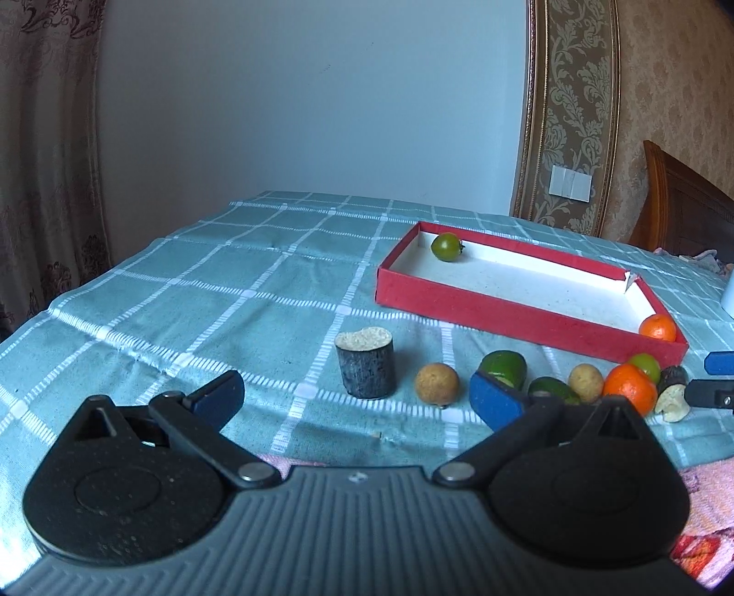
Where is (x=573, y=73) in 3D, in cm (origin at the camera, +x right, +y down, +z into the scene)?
(65.2, -65.6, 71.7)

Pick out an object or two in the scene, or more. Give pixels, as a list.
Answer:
- curtain (46, 137)

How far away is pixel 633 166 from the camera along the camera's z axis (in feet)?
2.997

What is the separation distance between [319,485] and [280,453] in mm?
116

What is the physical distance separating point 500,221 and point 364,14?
659mm

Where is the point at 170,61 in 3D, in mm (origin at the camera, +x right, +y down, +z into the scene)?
(-518, -639, 688)

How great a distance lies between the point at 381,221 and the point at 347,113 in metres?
0.439

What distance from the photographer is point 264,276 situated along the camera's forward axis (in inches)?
13.57

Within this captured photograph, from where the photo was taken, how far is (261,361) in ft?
0.740

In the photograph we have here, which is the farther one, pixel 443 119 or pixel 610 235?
pixel 610 235

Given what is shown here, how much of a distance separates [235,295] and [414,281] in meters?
0.161

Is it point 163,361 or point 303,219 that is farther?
point 303,219

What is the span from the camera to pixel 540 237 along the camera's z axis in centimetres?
58.9

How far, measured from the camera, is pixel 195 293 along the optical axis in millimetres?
302

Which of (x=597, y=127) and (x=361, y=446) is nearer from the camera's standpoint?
(x=361, y=446)

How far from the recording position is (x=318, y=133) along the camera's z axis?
2.756ft

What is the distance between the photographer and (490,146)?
2.825ft

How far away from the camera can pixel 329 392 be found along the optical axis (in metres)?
0.205
